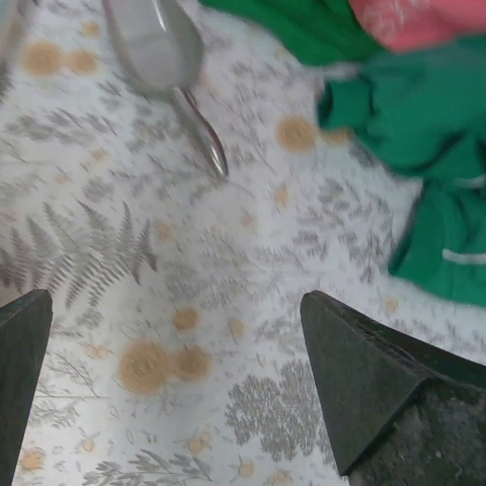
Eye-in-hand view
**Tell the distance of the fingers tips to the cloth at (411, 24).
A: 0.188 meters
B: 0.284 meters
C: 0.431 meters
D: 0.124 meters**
C

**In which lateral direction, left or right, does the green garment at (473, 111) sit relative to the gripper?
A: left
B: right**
B

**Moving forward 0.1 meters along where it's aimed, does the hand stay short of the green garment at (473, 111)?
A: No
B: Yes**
B

